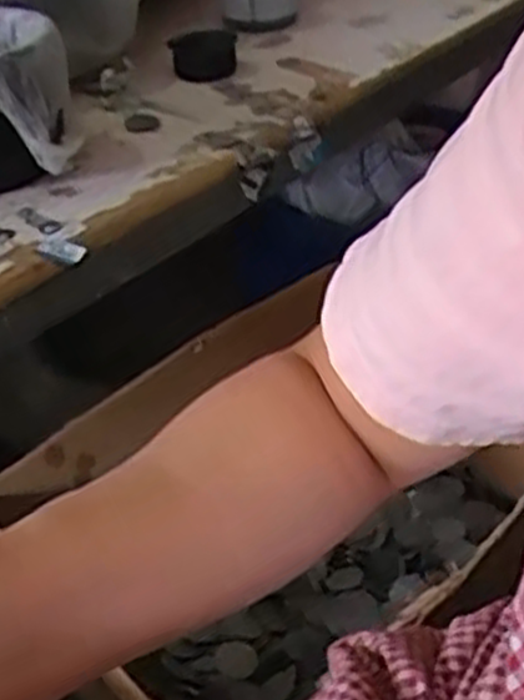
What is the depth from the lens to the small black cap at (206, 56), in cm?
95.7
